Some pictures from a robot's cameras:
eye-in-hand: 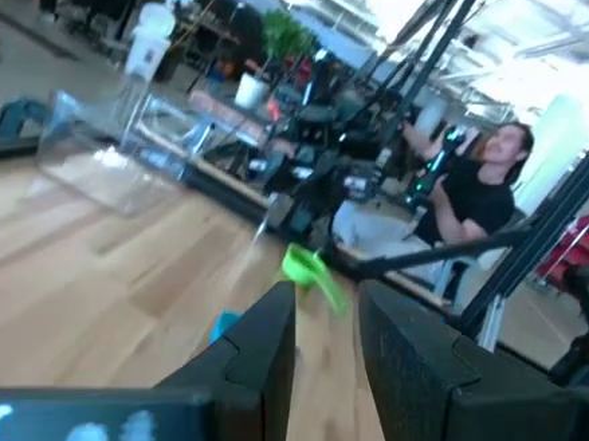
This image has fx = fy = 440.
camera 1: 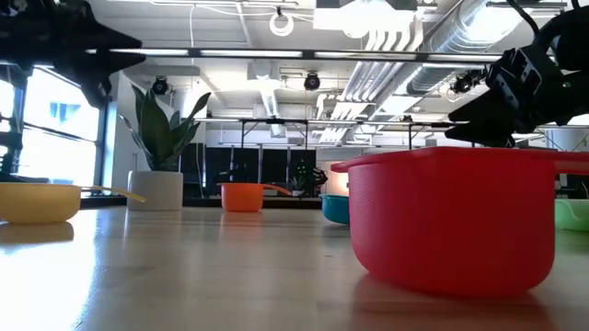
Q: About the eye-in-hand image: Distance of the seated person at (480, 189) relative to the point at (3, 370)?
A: About 2405 millimetres.
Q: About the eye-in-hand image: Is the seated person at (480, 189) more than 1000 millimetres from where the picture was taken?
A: Yes.
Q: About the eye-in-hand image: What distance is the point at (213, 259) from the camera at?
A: About 588 millimetres.
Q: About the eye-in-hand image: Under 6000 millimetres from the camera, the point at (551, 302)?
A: Yes.
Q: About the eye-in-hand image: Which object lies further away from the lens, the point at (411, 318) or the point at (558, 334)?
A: The point at (558, 334).
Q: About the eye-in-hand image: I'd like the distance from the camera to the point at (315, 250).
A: About 768 millimetres.
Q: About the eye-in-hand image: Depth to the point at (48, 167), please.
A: About 558 millimetres.
